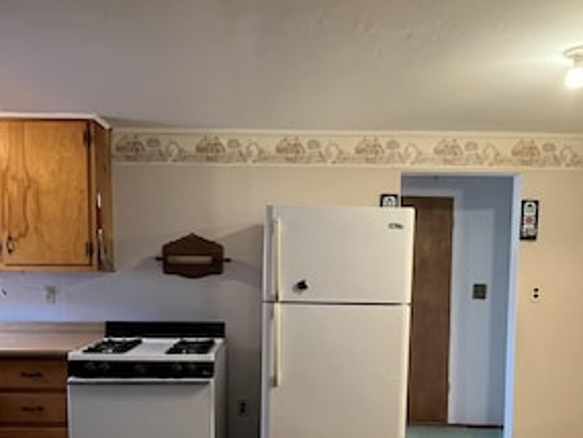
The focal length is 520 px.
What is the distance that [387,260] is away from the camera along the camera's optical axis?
2.69m

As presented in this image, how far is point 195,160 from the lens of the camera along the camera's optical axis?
3578mm

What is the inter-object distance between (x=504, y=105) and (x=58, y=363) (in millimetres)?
2845

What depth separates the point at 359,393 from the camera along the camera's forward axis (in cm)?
263

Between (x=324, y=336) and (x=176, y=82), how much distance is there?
4.76 ft

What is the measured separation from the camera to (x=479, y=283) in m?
4.48

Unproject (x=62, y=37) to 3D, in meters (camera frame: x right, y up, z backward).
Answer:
(-0.89, 0.67, -2.22)

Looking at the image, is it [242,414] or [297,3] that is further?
[242,414]

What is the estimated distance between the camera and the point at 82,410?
8.60 ft

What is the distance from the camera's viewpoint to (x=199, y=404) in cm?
264

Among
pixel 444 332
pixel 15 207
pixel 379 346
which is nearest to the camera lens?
pixel 379 346

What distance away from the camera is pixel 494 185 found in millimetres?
4584

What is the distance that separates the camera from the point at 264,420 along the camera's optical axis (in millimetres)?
2626

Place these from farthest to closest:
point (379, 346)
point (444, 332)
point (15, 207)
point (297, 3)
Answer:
point (444, 332), point (15, 207), point (379, 346), point (297, 3)

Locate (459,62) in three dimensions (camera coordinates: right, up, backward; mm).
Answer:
(726, 636, -2394)

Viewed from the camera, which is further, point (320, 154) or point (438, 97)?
point (320, 154)

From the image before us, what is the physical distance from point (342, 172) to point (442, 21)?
1.60 metres

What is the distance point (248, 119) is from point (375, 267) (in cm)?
126

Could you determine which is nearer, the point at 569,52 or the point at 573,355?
the point at 569,52

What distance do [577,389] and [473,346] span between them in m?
1.09

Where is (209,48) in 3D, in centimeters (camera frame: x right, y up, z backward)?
(-33, 66, -229)

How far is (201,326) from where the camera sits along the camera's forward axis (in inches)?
133

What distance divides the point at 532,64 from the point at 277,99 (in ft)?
4.08
